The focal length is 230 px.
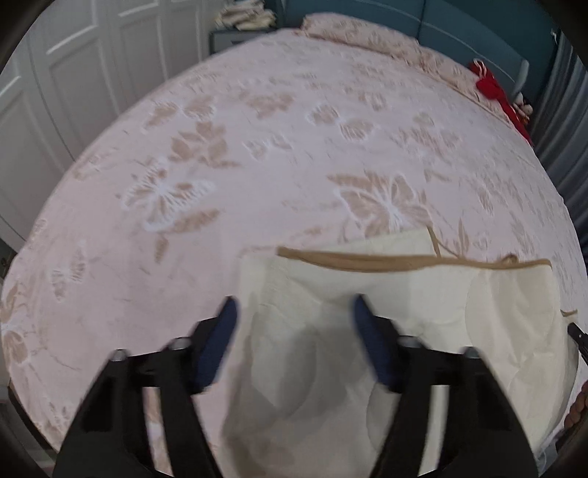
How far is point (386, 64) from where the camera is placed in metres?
0.706

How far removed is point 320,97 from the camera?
39.7 centimetres

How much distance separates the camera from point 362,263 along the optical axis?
0.213 m

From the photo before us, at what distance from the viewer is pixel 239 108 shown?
338 millimetres

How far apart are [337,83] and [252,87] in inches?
8.47

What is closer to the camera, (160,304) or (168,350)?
(168,350)

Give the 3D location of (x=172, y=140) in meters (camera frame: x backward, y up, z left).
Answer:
(-0.277, 0.145, 0.180)

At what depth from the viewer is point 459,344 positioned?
0.166m

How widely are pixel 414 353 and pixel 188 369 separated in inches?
3.18

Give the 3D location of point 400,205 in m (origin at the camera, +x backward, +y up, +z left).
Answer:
(-0.268, 0.043, -0.137)

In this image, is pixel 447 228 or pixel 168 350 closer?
pixel 168 350

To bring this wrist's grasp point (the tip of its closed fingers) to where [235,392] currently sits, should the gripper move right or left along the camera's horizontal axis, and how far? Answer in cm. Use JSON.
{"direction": "left", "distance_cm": 4.5}

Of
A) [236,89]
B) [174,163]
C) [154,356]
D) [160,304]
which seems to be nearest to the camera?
[154,356]

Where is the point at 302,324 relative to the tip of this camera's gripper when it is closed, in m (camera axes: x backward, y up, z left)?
(-0.051, -0.037, -0.007)

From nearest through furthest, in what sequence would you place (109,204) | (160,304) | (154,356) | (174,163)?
1. (154,356)
2. (160,304)
3. (109,204)
4. (174,163)

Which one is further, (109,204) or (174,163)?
(174,163)

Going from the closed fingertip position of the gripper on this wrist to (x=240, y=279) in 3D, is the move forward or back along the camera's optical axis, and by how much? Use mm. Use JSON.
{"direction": "forward", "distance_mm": 64}

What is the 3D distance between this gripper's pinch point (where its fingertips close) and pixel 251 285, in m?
0.073

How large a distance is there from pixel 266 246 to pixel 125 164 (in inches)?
9.74

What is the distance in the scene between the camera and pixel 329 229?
9.22 inches

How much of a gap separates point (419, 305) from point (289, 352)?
13.2cm

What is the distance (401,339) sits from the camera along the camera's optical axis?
0.078 metres

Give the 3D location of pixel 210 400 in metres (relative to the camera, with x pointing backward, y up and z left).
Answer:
(-0.135, -0.126, 0.065)

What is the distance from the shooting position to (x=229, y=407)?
5.33 inches

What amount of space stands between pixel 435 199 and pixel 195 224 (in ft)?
1.050

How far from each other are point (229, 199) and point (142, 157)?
165 mm

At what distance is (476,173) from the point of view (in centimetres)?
34.8
